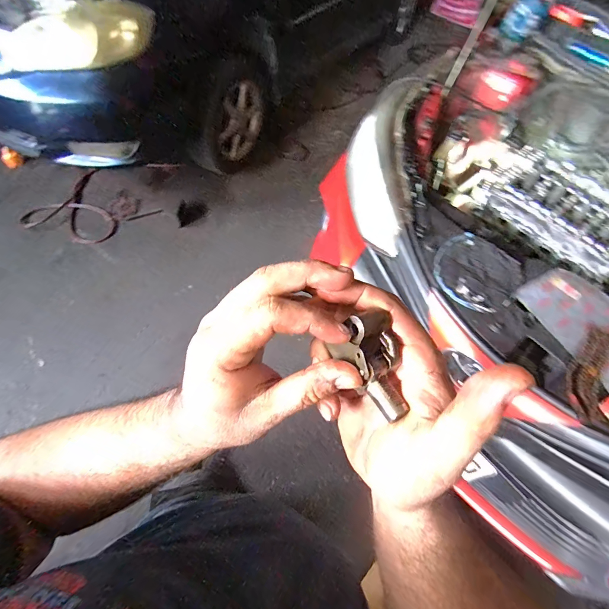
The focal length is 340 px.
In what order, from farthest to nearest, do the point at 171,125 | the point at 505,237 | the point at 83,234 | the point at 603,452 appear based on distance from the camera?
the point at 83,234 > the point at 171,125 > the point at 505,237 > the point at 603,452

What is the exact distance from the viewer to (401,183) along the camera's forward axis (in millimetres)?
911

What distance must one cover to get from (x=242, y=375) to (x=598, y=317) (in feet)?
2.891

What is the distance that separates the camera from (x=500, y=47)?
3.703 feet

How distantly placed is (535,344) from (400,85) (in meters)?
0.872

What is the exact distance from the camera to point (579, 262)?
3.148ft

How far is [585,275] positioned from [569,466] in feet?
1.785

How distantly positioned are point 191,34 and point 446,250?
1661mm

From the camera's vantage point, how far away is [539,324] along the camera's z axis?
2.364ft

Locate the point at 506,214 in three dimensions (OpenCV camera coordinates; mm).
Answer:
(623, -279, 1047)

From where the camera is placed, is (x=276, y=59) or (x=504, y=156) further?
(x=276, y=59)

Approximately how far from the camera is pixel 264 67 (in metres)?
2.123

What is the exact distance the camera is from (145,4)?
1.400m

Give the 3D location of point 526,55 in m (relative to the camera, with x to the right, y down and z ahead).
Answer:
(0.732, -0.819, 1.118)

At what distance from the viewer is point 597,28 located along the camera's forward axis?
3.310 feet

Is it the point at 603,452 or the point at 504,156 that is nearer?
the point at 603,452

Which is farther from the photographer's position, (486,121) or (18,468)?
(486,121)

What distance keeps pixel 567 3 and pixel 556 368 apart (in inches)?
43.93

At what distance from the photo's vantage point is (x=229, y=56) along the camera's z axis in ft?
6.115

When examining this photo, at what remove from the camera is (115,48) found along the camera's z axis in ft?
4.380

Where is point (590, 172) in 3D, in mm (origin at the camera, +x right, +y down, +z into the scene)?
(992, -459, 1174)

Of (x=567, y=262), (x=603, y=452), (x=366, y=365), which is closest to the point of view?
(x=366, y=365)
